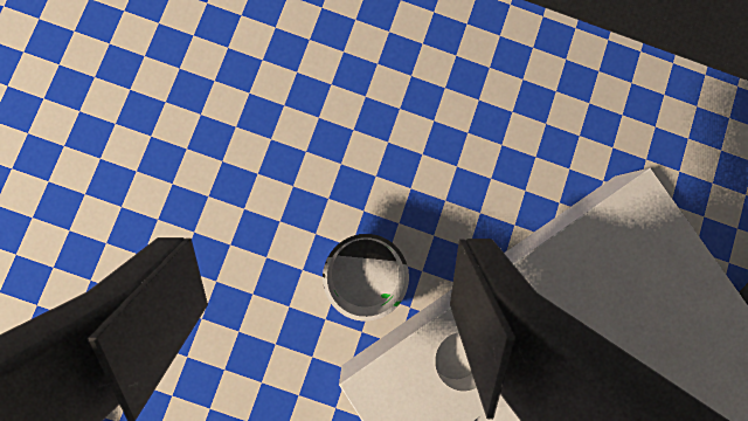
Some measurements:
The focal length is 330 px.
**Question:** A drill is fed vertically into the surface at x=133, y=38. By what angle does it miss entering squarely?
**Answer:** 0°

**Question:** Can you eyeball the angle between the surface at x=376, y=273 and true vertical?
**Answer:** 90°

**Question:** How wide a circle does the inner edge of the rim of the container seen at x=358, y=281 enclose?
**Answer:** 2.9 centimetres

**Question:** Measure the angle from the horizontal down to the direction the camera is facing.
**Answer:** 85°

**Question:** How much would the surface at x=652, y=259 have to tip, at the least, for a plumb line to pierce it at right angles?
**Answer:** 0°

